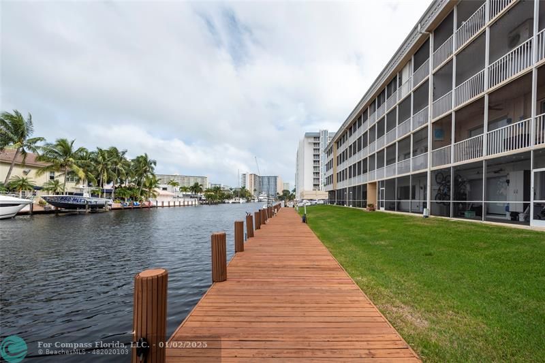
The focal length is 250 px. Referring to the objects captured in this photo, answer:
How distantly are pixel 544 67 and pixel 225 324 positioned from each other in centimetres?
1533

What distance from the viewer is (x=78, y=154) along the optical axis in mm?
43688

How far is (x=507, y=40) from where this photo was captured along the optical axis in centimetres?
1370

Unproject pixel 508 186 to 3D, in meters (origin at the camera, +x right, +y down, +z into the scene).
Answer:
(15.56, 0.31, 16.72)

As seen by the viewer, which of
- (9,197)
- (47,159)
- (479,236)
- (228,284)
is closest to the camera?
(228,284)

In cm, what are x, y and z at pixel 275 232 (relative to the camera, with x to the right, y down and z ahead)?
(18, 306, 1517)

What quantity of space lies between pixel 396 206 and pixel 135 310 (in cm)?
2324

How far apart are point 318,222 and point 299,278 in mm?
15210

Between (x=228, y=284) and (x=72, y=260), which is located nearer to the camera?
(x=228, y=284)

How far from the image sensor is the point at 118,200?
2466 inches

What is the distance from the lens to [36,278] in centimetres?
871

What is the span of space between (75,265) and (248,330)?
10178 mm

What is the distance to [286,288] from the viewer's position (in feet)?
18.7

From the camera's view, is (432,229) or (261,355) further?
(432,229)

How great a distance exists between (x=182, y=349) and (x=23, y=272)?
1006 cm

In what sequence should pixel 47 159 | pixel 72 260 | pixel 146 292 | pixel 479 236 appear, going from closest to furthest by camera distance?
pixel 146 292
pixel 479 236
pixel 72 260
pixel 47 159

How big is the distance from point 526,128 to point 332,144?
3892 cm

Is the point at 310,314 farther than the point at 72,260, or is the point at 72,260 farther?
the point at 72,260

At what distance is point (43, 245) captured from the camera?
14.2 m

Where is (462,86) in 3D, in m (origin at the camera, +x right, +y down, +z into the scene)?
(11.16, -5.61, 14.91)

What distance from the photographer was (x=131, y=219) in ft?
105

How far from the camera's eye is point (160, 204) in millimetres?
74562

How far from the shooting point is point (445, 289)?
5332 millimetres
